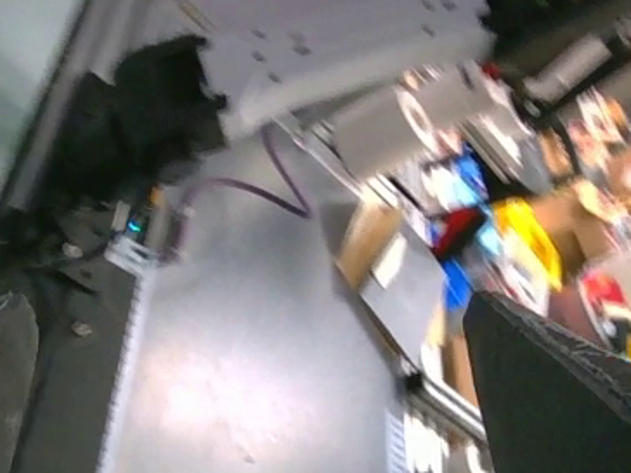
Operator: I need the actual distance from the spot at pixel x=94, y=408 to the spot at pixel x=97, y=52, not the on-screen one.
Robot: 32.5 cm.
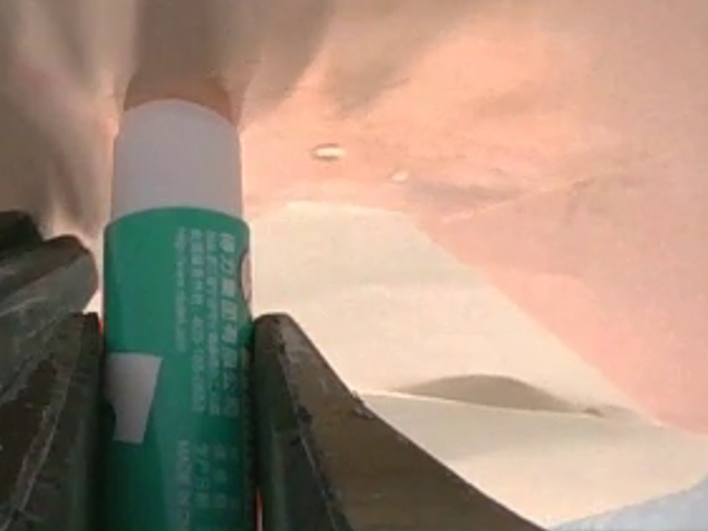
Operator: I need the actual distance from the spot at pixel x=689, y=268 to the spot at pixel x=651, y=162, not the on-screen one.
Robot: 2.5 cm.
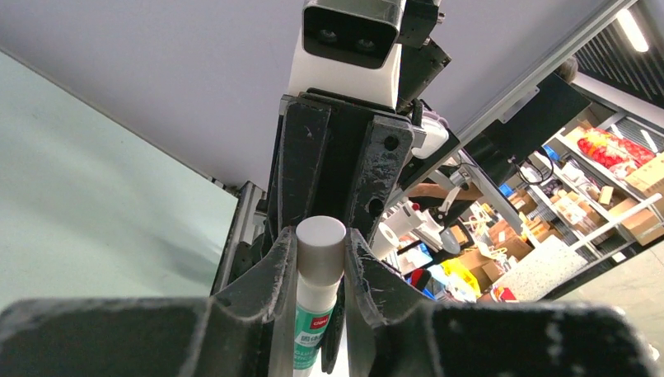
Operator: I need the actual distance from the spot at pixel x=330, y=196 to the spot at pixel x=240, y=30, not the on-screen one.
Robot: 62.8 cm.
